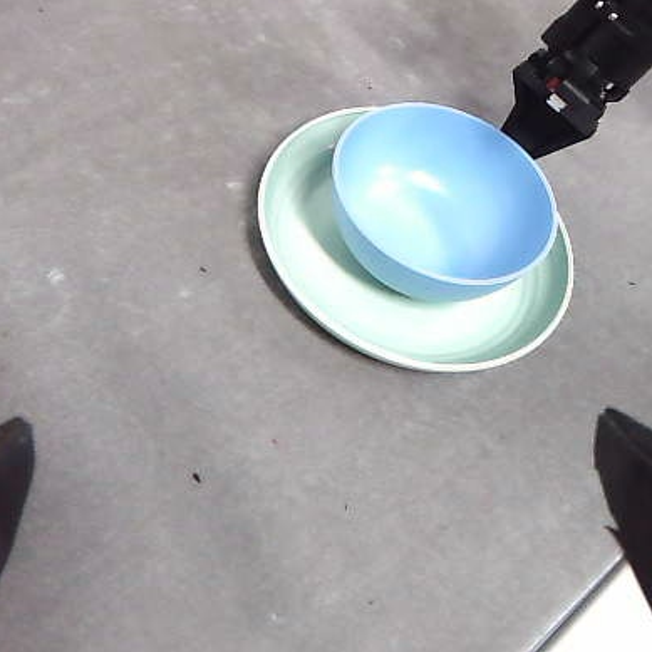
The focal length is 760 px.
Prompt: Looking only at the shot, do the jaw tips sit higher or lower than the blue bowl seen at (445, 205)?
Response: lower

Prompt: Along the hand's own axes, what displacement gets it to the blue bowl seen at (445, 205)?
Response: right: 3.2 inches, down: 2.9 inches and forward: 14.7 inches

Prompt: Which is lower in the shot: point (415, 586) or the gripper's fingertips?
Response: point (415, 586)

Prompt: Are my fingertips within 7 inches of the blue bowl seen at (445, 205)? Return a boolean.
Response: false

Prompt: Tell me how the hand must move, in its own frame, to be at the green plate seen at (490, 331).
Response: right: 4.1 inches, down: 5.3 inches and forward: 12.2 inches

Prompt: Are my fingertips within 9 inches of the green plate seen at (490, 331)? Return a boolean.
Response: false

